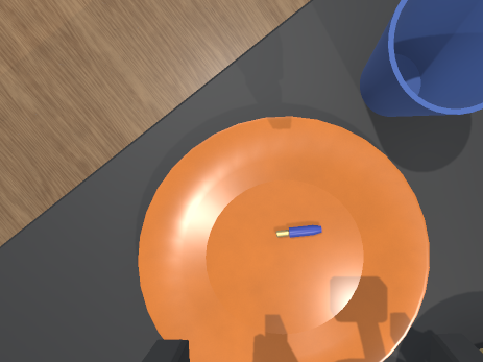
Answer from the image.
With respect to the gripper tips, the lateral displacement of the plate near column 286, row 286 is 0.2 in to the left.
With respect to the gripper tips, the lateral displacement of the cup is 4.2 in to the right.
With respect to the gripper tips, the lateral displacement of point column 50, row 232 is 8.0 in to the left.
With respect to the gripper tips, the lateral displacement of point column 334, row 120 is 1.4 in to the right.
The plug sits 6.8 in from the gripper's fingertips.
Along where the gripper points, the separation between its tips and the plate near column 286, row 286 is 7.1 in.
